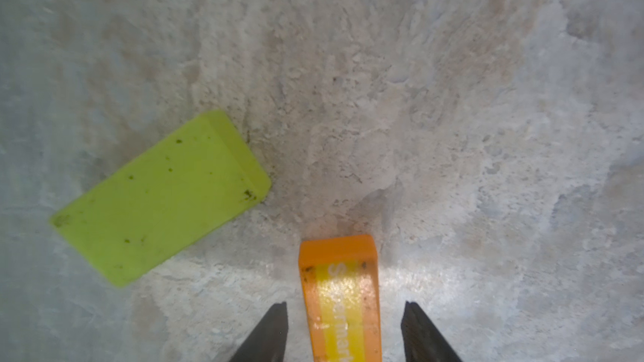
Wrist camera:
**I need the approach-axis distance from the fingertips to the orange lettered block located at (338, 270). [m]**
0.005 m

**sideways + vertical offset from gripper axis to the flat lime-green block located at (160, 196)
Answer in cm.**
5.7 cm to the left and 4.6 cm up

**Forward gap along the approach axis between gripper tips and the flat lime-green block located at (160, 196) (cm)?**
0.6 cm

